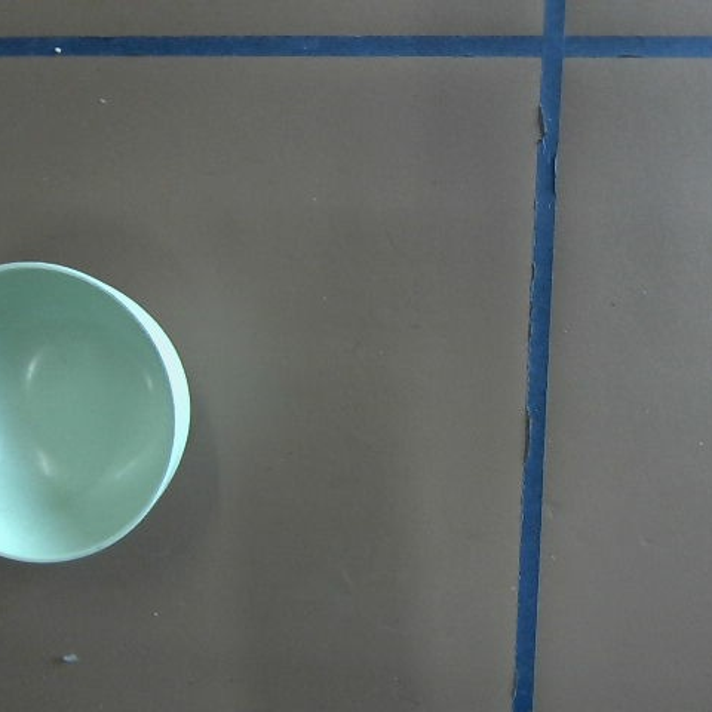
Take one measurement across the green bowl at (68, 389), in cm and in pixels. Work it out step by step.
Physical size ≈ 13.2 cm
Edges: (68, 269), (68, 558)
Size in the image = 558 − 269 = 289 px
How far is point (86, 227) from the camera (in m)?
0.36
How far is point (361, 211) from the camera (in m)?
0.35
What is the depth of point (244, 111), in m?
0.35
